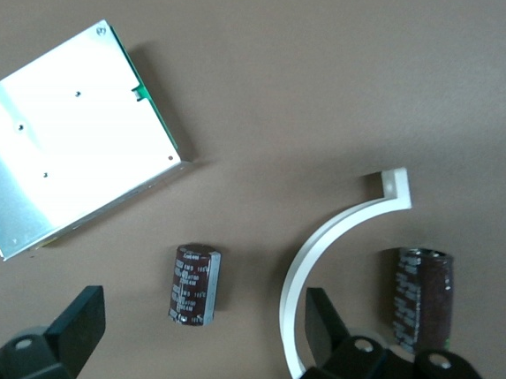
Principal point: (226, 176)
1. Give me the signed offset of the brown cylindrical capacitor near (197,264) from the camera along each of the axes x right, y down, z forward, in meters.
[-0.018, 0.056, 0.216]
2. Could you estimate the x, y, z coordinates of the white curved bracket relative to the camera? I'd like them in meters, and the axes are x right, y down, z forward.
[0.104, 0.014, 0.207]
